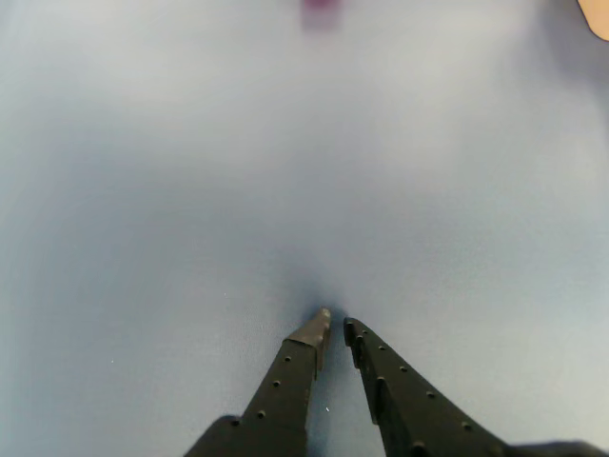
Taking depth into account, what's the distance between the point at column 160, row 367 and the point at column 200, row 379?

21 mm

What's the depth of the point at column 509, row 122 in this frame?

126 mm

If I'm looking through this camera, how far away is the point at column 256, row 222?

124 mm

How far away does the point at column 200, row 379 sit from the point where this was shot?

120 mm

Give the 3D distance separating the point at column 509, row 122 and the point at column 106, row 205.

224 mm

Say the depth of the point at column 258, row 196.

125 mm

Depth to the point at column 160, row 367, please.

120 mm

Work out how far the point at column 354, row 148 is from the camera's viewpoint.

126 mm

